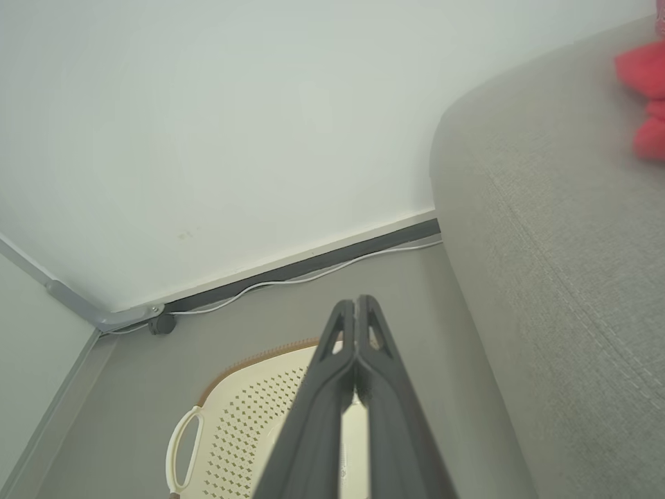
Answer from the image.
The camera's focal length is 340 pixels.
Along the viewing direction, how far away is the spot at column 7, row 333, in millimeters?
769 millimeters
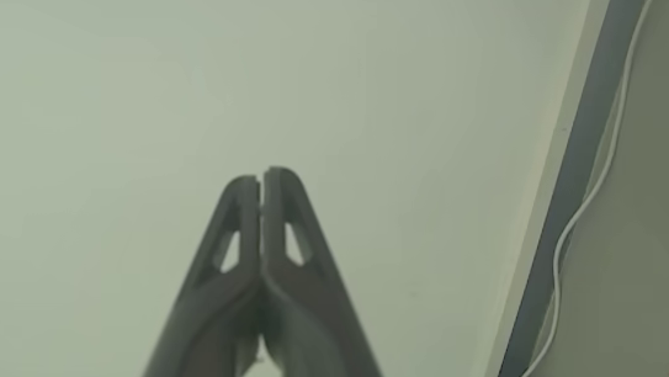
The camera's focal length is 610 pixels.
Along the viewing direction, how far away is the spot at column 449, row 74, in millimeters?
755 millimeters
